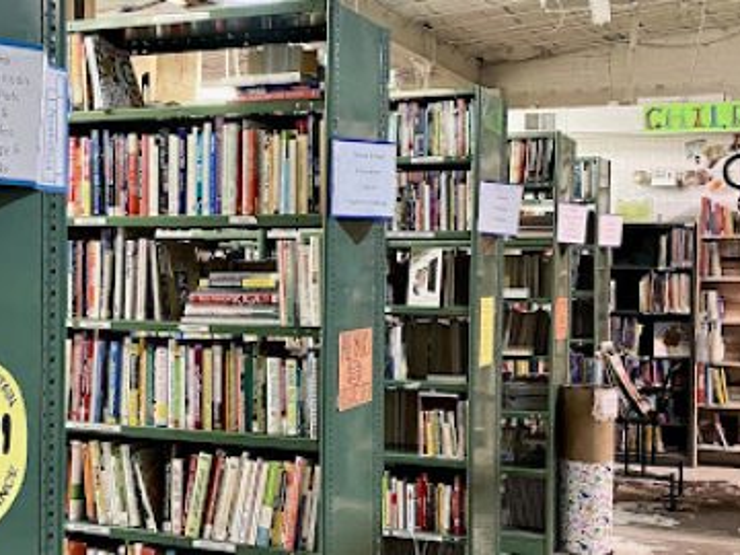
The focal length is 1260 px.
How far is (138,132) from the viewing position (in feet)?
13.7

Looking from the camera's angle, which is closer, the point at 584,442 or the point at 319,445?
the point at 319,445

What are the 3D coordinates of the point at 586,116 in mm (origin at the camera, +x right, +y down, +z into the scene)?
(1874, -1409, 11341)

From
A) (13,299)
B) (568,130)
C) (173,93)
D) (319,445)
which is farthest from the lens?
(568,130)

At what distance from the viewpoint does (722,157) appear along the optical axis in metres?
11.1

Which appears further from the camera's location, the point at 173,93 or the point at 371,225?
the point at 173,93

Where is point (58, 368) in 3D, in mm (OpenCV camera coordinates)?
(-583, 172, 2326)

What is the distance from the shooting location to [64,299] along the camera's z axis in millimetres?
2362

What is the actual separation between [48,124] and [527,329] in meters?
4.97

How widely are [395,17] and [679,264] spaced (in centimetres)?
306

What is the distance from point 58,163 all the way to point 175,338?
1.80 m

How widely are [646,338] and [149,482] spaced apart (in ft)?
24.2

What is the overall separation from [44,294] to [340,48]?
1.78 metres

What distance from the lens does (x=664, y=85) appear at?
40.3 feet

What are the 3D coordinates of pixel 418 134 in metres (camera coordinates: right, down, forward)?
(0.21, -0.63, 5.67)

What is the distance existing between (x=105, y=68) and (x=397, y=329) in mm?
1899

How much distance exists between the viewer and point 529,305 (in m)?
6.97

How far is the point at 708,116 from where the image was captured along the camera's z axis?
36.3 ft

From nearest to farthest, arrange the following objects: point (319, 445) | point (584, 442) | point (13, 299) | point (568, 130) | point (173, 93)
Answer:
point (13, 299) < point (319, 445) < point (584, 442) < point (173, 93) < point (568, 130)

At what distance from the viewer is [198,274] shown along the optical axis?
4.19 metres

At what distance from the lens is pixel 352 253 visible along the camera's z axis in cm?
394

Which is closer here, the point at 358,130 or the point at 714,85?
the point at 358,130

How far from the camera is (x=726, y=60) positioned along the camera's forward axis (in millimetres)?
12087
